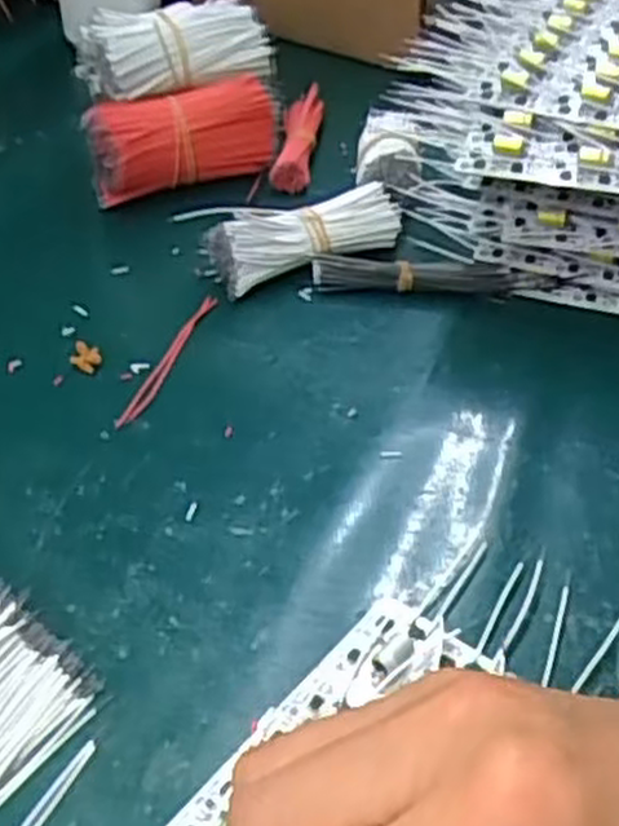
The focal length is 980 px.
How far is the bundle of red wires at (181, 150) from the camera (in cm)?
51.2
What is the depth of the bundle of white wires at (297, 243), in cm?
46.0
